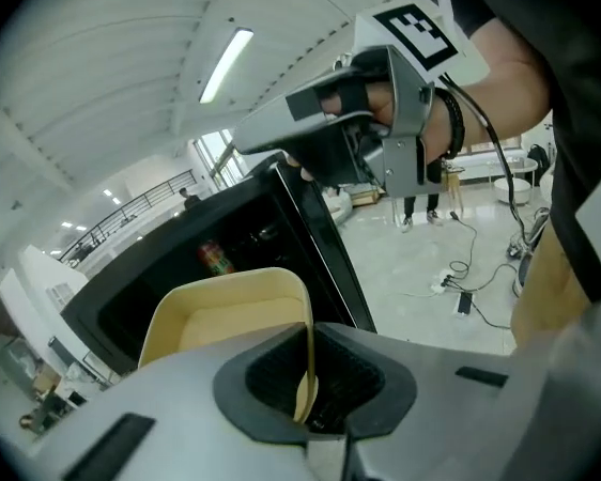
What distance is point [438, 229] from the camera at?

58.3 in

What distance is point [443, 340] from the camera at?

27.0 in

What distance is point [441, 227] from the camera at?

58.7 in

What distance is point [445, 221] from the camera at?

59.6 in

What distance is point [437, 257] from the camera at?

47.9 in

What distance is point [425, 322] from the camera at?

33.5 in

